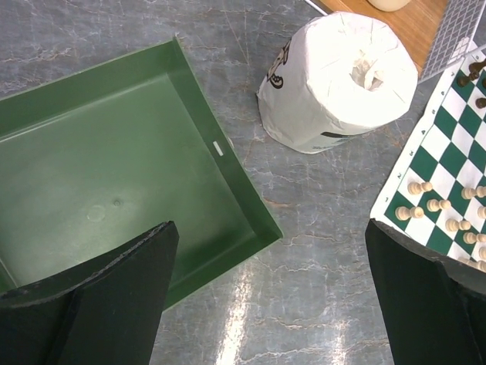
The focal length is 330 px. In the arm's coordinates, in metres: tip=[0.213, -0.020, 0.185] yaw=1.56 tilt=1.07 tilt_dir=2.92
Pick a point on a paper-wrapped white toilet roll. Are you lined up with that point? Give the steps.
Paper-wrapped white toilet roll: pixel (336, 90)
Where the gripper would land if it went straight down: (203, 231)
Error right in the picture ≈ 0.080 m
Error up in the picture ≈ 0.107 m
Picture right, in the arm's axes = (cos(yaw), sin(yaw)) = (cos(1.56), sin(1.56)) = (0.011, 1.000)
Picture up, in the arm's axes = (-sin(yaw), cos(yaw)) = (-1.000, 0.011)
Move = error right · picture right + error up · picture up = 0.080 · (0.011, 1.000) + 0.107 · (-1.000, 0.011) = (-0.106, 0.081) m
Target = tip + move = (0.213, -0.020) + (-0.106, 0.081) = (0.107, 0.061) m
Length of the move = √((-0.106)² + 0.081²) = 0.133 m
Lined up (within 0.02 m)? 0.133 ≥ 0.02, so no
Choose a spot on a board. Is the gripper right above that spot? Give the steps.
Board: pixel (459, 154)
Where the gripper would land if it went straight down: (203, 231)
Error right in the picture ≈ 0.343 m
Error up in the picture ≈ 0.106 m
Picture right, in the arm's axes = (cos(yaw), sin(yaw)) = (cos(1.56), sin(1.56)) = (0.011, 1.000)
Picture up, in the arm's axes = (-sin(yaw), cos(yaw)) = (-1.000, 0.011)
Move = error right · picture right + error up · picture up = 0.343 · (0.011, 1.000) + 0.106 · (-1.000, 0.011) = (-0.102, 0.344) m
Target = tip + move = (0.213, -0.020) + (-0.102, 0.344) = (0.111, 0.324) m
Length of the move = √((-0.102)² + 0.344²) = 0.359 m
Lined up (within 0.02 m)? 0.359 ≥ 0.02, so no
